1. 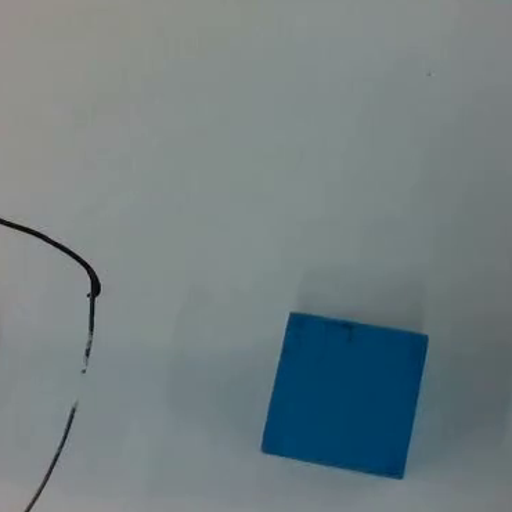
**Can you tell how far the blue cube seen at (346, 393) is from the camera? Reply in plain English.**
The depth of the blue cube seen at (346, 393) is 0.284 m.

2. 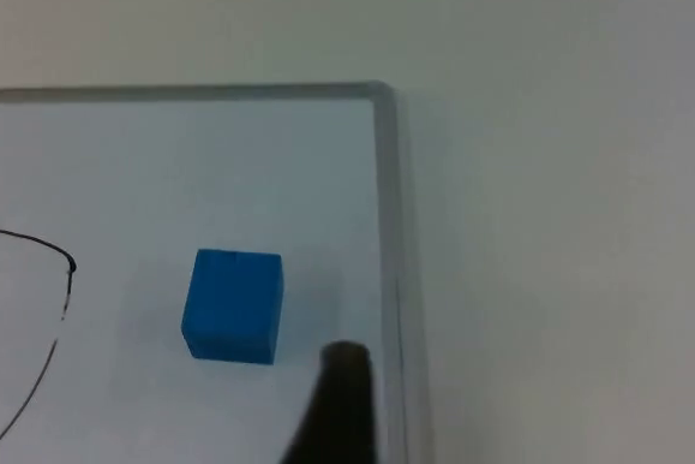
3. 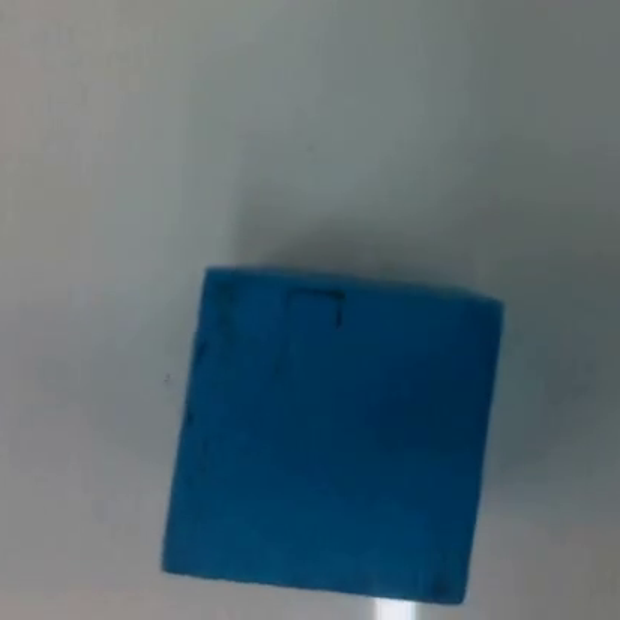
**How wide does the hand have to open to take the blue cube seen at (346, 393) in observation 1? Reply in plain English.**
The blue cube seen at (346, 393) in observation 1 measures 0.049 m across.

